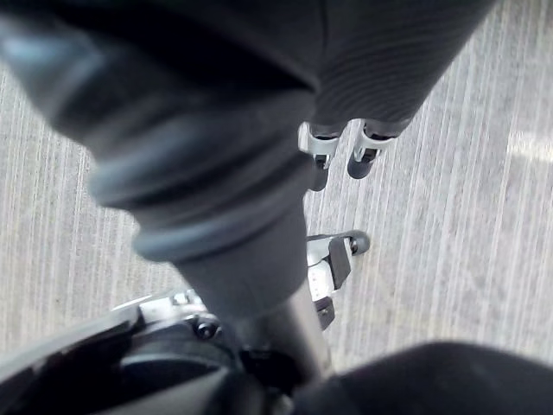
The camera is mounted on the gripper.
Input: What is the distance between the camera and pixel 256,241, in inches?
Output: 2.5 inches
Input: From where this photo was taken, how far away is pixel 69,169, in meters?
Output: 0.542 meters
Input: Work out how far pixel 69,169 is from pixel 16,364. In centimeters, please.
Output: 57.7 centimeters
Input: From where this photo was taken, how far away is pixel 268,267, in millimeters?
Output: 66 millimeters
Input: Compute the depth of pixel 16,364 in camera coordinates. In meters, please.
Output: 0.090 meters
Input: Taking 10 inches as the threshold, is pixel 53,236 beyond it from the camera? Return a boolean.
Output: True
